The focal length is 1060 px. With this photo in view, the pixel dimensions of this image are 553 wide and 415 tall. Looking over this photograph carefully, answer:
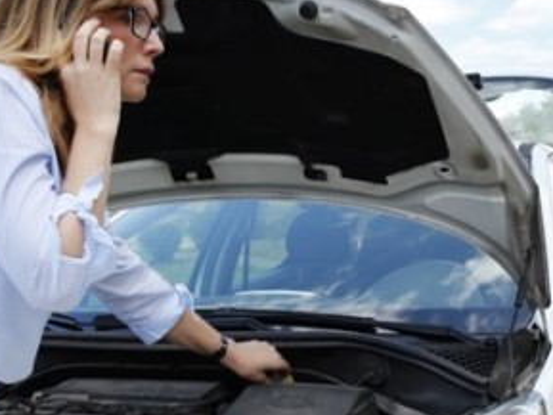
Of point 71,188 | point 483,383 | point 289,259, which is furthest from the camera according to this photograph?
point 289,259

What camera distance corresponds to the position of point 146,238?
3445 mm

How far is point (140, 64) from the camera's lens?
1856mm

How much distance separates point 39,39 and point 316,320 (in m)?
1.44

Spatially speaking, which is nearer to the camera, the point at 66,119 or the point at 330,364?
the point at 66,119

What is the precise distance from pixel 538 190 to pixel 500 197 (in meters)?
0.11

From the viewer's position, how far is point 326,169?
3269 millimetres

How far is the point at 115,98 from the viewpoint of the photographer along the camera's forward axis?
173 cm

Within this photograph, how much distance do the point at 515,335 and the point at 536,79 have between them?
2362 mm

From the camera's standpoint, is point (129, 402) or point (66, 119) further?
point (129, 402)

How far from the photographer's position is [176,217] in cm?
349

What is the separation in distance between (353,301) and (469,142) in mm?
582

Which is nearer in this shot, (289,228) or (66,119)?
(66,119)

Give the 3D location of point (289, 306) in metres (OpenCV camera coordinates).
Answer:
(0.04, 0.29, 3.10)

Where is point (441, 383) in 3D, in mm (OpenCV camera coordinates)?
(430, 460, 2719)

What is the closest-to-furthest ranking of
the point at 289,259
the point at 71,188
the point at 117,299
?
the point at 71,188, the point at 117,299, the point at 289,259

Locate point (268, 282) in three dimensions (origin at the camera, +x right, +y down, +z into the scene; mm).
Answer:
(-22, 227, 3197)

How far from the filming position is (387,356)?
2.80 m

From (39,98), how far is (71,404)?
1.31 meters

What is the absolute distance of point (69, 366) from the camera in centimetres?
302

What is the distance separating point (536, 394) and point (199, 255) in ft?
4.68

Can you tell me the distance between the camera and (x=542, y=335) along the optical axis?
2593 millimetres

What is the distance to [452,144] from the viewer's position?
289 cm
